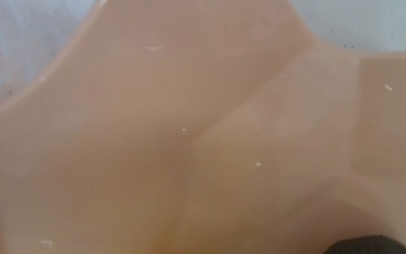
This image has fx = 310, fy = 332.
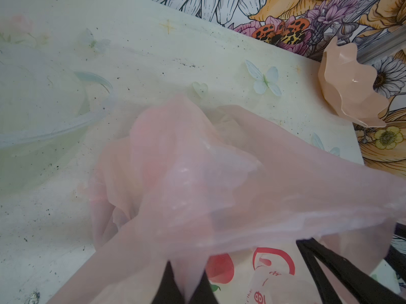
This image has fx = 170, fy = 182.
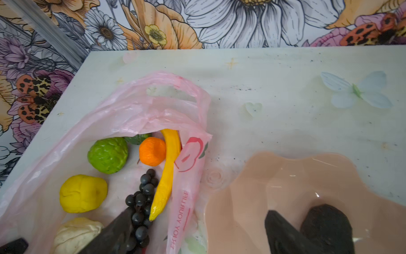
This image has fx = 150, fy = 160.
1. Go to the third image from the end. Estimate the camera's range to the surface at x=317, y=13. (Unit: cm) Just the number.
15.1
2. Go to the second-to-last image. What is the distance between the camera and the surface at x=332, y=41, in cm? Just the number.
49.2
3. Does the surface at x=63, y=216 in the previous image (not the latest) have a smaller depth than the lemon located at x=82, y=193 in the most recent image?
yes
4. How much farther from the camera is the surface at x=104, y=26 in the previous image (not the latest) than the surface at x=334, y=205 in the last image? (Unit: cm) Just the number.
6.4
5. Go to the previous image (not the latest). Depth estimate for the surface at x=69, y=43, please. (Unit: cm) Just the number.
24.0
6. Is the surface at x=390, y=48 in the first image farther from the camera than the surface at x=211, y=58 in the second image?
no
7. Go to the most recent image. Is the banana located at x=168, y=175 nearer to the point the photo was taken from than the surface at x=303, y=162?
no
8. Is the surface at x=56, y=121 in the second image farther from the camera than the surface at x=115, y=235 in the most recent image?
yes
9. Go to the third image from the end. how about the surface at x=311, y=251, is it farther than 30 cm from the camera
no
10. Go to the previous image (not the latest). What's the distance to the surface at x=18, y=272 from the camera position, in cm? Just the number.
16.9
